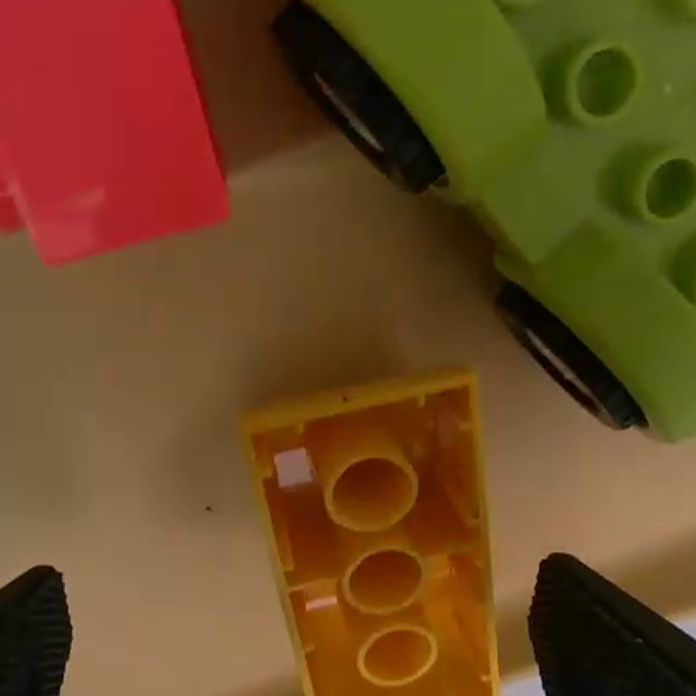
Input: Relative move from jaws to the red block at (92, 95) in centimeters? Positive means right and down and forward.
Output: (-1.9, -6.8, -0.7)
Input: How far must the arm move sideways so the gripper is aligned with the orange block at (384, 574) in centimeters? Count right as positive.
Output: 1.3
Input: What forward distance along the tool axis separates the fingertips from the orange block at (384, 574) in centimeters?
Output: 0.8
